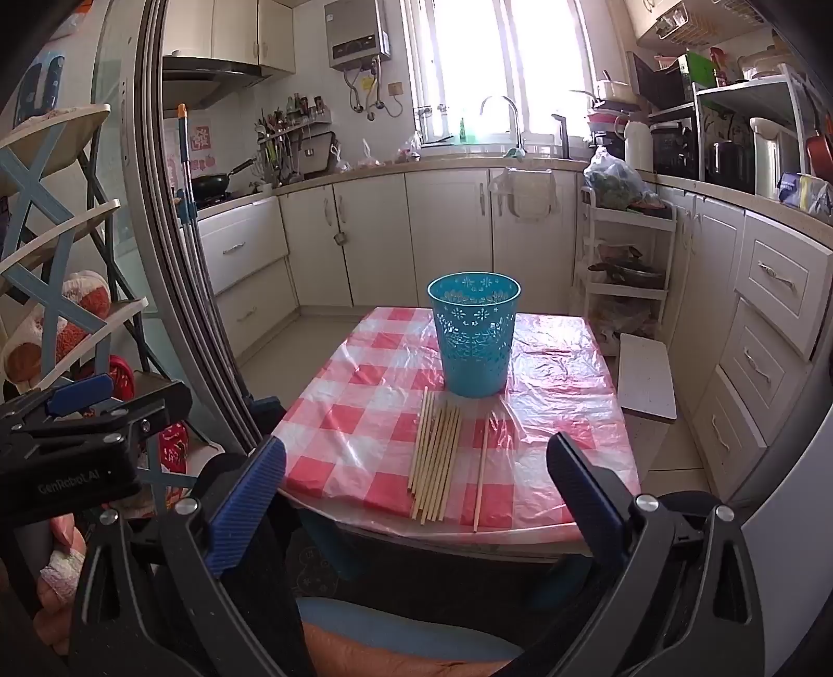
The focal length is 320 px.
### I'm curious how long the blue basket is.
I'd guess 0.194 m.

### Before I do anything, I need to know how wide the blue basket is.
Just about 0.108 m.

### Out of the black pan near x=209, y=186 and the red-and-white checked cloth, which is closer in?
I'd say the red-and-white checked cloth.

### From the red-and-white checked cloth near x=348, y=433, how far is the blue basket near x=472, y=306?
About 0.244 m apart.

